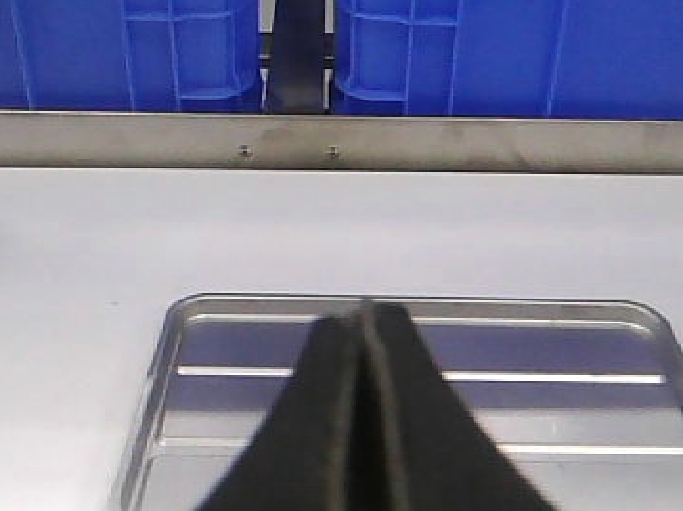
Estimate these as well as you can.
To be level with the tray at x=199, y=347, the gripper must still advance two hundred sixty-seven millimetres.
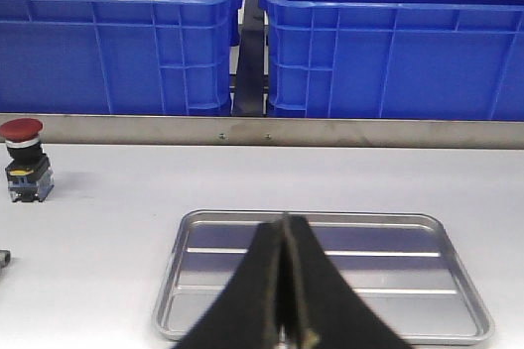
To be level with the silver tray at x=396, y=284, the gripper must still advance two hundred eleven millimetres.
